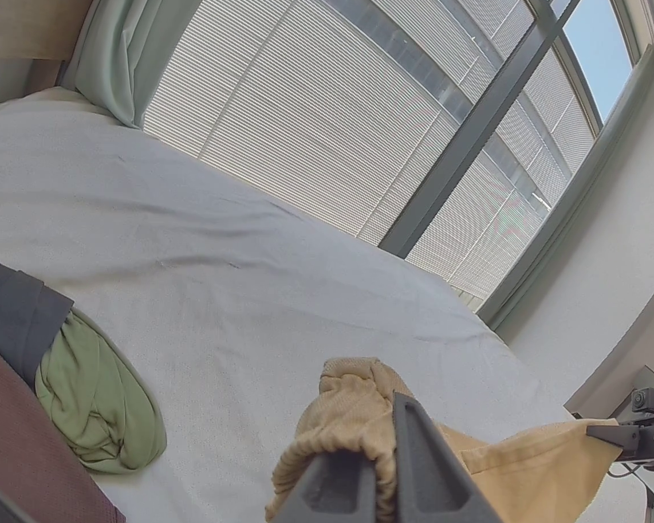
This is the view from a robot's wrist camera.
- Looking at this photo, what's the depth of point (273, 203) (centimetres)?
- roughly 107.5 cm
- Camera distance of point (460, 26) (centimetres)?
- roughly 107.1 cm
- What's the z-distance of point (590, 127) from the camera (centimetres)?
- roughly 154.1 cm
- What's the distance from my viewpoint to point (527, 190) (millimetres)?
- roughly 1606 mm
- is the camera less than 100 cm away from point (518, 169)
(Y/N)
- N
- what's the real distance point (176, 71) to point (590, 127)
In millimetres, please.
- roughly 2602 mm
